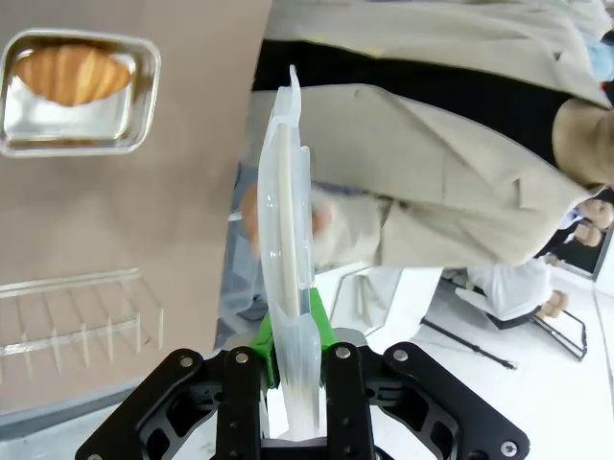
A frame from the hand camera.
Q: Need depth of the surface at column 462, row 320 from the camera. In millimeters, please.
A: Approximately 2401mm
Q: As seen in the photo, which lies farther from the camera: the surface at column 66, row 316 or the surface at column 577, row 340?
A: The surface at column 577, row 340
Q: How far is the surface at column 577, row 340 to the surface at column 66, row 316 in millimeters?
A: Approximately 3128mm
Q: Please report the distance between the lens and the surface at column 196, row 16. In millimeters, please.
A: Approximately 377mm
Q: Tell which is farther away: the surface at column 545, row 315 or the surface at column 19, row 319.
A: The surface at column 545, row 315
Q: Has the surface at column 191, row 151 got more than 200mm of space between it and the camera? Return a boolean.
A: True
Q: How much is the distance from the surface at column 191, row 151 to the surface at column 196, row 16 in millimeters?
A: Approximately 189mm
